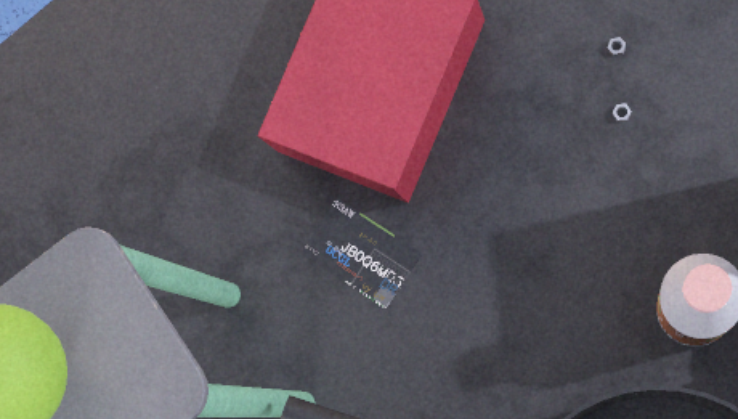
How far back from the lens is the card at (361, 252) in cm? A rough figure will do. Say it as you would aloud.
=> ninety-three centimetres
How far back from the lens is the bottle at (700, 299) in cm? A rough figure will do. Say it as you would aloud.
=> seventy-two centimetres
How far back from the lens is the surface at (695, 288) in cm? A rough figure will do. Say it as you would aloud.
=> seventy-two centimetres
